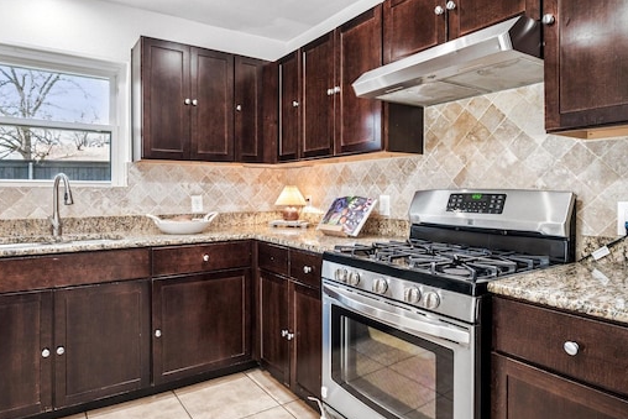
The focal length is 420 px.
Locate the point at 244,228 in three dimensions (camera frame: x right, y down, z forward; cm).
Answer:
(-55, 14, 326)

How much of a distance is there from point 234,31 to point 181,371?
2547 millimetres

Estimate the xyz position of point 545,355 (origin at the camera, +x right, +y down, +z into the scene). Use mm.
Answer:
(659, 415, 1234)

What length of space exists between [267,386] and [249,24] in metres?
2.60

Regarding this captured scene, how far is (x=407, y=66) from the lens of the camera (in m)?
1.81

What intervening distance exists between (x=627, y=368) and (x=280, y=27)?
120 inches

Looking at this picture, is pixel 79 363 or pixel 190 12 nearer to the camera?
pixel 79 363

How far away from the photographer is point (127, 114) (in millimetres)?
2928

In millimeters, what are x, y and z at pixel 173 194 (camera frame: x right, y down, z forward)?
(-1040, -111, 3076)

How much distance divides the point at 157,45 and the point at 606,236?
266cm

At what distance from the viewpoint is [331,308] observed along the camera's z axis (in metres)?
1.99

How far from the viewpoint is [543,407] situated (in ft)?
4.08

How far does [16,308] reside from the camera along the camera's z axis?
6.76 ft

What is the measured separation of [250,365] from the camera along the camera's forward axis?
2.82m

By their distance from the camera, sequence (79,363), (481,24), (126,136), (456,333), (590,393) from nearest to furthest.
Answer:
(590,393) < (456,333) < (481,24) < (79,363) < (126,136)

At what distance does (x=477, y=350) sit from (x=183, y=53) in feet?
8.19

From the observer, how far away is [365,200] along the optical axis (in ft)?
8.87

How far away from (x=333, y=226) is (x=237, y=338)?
950 mm

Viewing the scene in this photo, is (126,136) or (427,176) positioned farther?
(126,136)

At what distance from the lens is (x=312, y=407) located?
7.57 feet

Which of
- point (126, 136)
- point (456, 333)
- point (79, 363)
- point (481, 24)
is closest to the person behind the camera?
point (456, 333)

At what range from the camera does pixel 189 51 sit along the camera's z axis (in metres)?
2.82
